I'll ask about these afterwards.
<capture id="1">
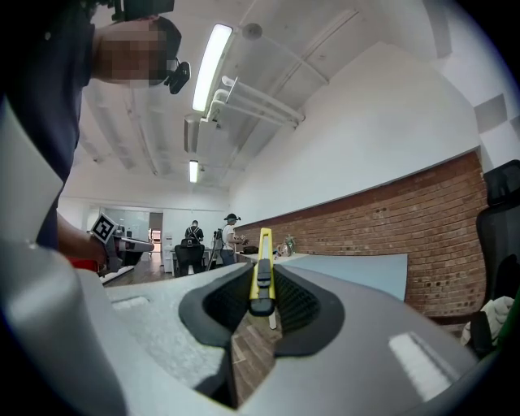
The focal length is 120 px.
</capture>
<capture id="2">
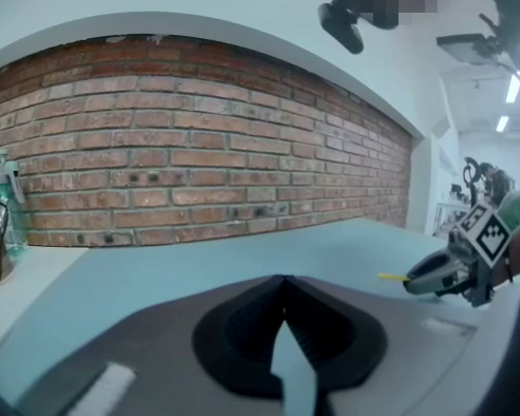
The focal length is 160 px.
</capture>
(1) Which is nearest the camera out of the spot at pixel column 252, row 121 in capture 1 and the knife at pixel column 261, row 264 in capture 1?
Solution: The knife at pixel column 261, row 264 in capture 1
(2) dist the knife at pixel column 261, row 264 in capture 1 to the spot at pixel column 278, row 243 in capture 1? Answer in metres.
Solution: Approximately 2.28 m
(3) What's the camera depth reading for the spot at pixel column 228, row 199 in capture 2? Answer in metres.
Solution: Approximately 0.52 m
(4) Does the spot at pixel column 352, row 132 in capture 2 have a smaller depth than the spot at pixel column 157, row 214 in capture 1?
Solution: Yep
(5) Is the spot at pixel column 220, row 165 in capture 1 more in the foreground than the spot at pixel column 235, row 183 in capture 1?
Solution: Yep
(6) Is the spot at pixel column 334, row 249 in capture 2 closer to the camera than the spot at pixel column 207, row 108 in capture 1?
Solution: Yep
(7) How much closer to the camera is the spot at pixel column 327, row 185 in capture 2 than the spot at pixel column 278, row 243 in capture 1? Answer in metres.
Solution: 1.60 m
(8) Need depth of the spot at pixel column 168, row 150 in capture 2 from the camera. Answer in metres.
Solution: Approximately 0.43 m
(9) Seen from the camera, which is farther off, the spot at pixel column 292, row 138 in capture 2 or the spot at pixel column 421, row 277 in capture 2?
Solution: The spot at pixel column 292, row 138 in capture 2
